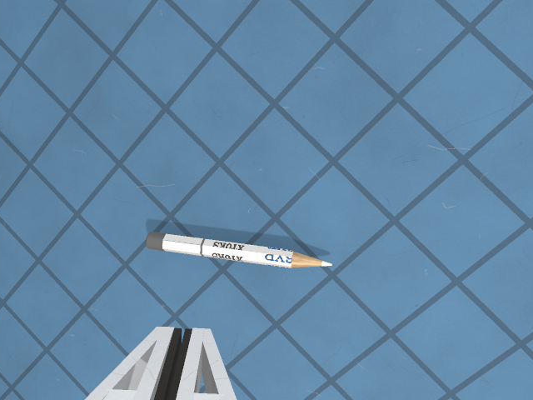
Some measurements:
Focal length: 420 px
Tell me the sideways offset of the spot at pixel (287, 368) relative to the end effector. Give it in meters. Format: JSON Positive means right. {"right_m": 0.042}
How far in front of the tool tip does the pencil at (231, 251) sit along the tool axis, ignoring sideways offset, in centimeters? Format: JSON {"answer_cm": 13.7}
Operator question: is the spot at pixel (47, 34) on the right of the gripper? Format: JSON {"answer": false}
